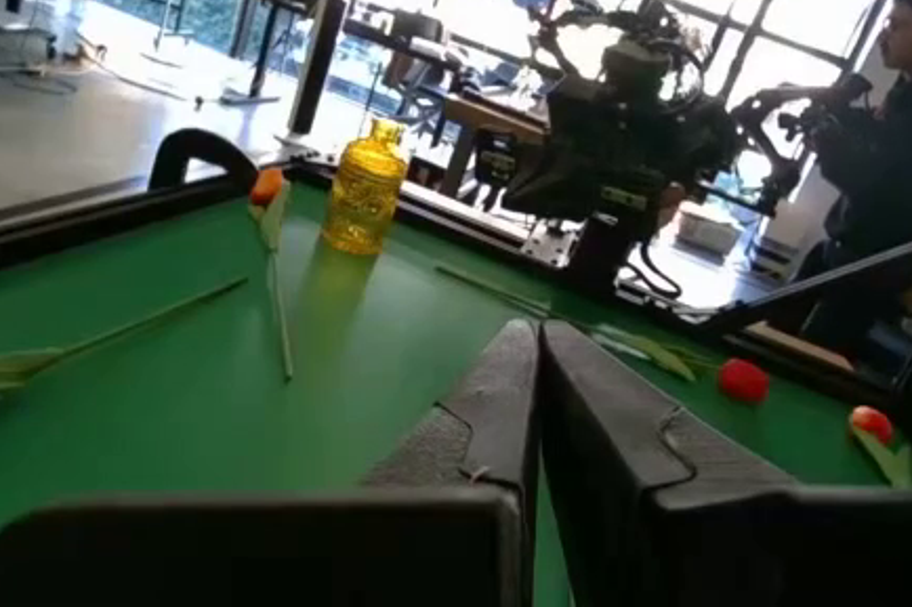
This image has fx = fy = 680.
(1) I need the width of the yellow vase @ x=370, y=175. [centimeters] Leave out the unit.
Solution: 5.7
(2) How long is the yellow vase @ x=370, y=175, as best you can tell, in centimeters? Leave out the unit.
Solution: 12.5
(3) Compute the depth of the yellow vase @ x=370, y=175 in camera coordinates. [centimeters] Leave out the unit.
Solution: 63.1
